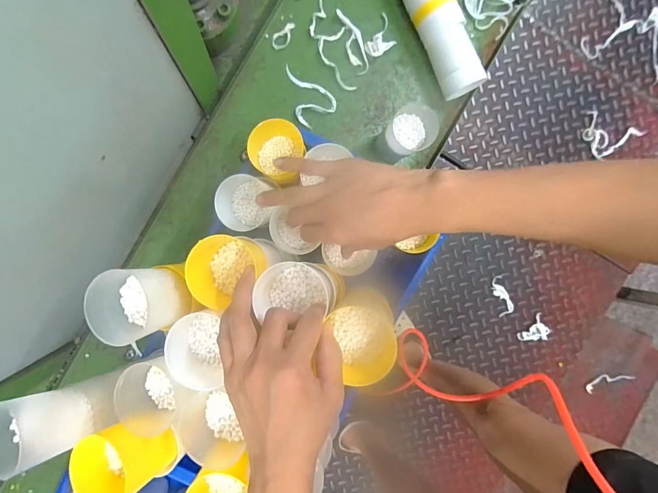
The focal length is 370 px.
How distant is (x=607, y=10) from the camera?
1.109 m

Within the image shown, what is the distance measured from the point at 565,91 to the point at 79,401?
50.71 inches

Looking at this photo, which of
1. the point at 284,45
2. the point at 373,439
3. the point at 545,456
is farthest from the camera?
the point at 373,439

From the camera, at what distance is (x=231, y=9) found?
1.618 ft

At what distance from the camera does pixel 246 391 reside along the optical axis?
262 millimetres

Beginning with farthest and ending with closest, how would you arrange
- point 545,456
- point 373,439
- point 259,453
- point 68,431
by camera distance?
point 373,439, point 545,456, point 68,431, point 259,453

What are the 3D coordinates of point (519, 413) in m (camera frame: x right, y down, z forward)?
(0.275, 0.247, 0.580)

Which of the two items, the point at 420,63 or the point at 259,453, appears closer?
the point at 259,453

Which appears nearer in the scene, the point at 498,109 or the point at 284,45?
the point at 284,45

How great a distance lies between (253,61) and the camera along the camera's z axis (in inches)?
22.89

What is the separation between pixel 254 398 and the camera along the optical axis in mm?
259

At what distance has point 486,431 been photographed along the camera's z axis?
61.6 cm

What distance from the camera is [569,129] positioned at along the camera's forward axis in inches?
42.89

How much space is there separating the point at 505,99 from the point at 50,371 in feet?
3.910

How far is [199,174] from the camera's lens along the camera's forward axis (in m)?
0.566

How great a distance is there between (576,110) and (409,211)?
103.8 cm

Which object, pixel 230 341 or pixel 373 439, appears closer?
pixel 230 341

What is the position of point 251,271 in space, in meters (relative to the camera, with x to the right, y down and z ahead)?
(-0.065, 0.021, 0.303)

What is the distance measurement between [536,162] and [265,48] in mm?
829

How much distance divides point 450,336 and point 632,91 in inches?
32.73

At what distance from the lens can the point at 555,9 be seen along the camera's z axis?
3.562 feet

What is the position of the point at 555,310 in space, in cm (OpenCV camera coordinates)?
(61.1, 17.5, 109.0)

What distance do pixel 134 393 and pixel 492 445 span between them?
0.535 m
